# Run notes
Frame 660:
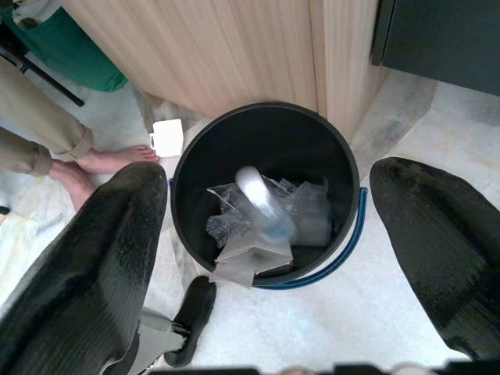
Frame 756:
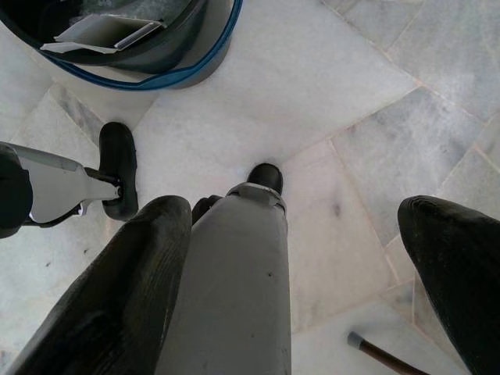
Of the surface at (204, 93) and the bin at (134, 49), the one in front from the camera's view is the bin at (134, 49).
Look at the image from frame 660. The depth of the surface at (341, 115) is 55.3 cm.
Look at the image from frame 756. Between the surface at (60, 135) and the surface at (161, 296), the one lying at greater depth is the surface at (60, 135).
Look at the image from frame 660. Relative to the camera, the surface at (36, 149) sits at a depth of 84.4 cm.
